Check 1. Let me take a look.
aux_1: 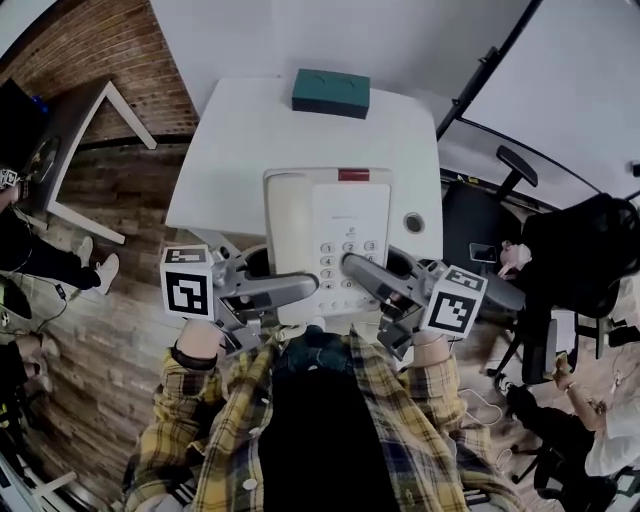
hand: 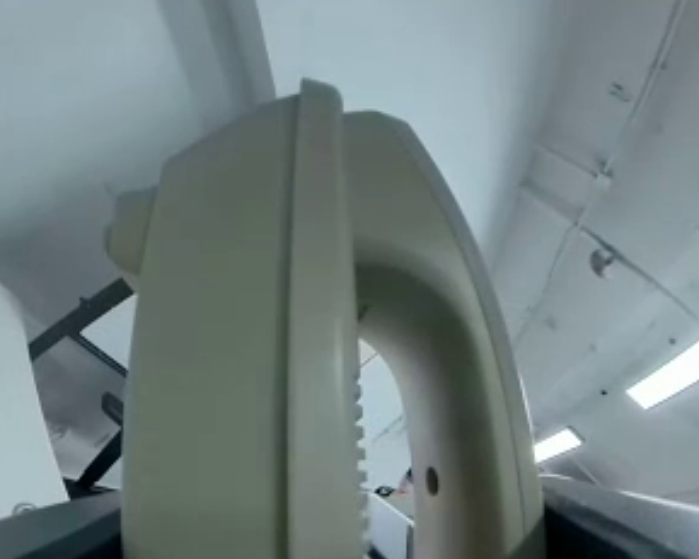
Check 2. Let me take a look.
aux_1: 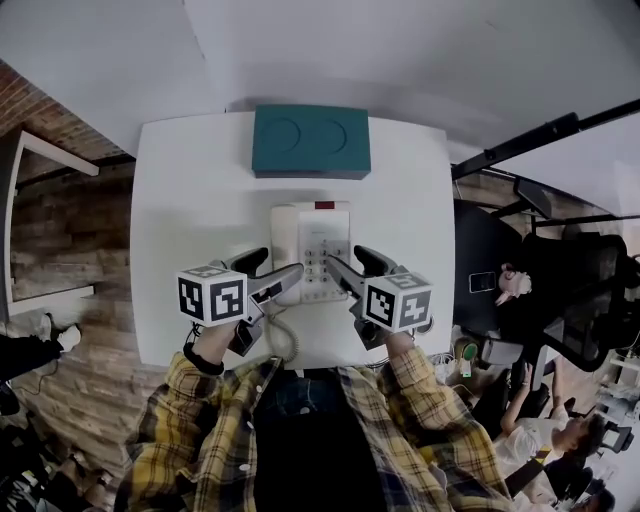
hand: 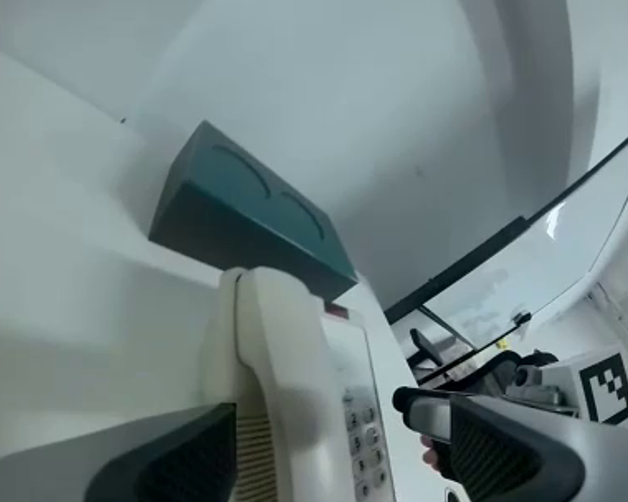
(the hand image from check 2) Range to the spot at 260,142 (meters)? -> About 0.513 m.
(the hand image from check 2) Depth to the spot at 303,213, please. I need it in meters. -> Looks like 0.326 m.
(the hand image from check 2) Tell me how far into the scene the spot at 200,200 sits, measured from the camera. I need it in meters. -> About 0.190 m from the camera.
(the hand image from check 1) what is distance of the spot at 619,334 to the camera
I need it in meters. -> That's 2.114 m.
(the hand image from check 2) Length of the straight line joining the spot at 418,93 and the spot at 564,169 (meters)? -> They're about 0.560 m apart.
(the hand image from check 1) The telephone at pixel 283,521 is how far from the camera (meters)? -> Somewhere near 0.055 m.
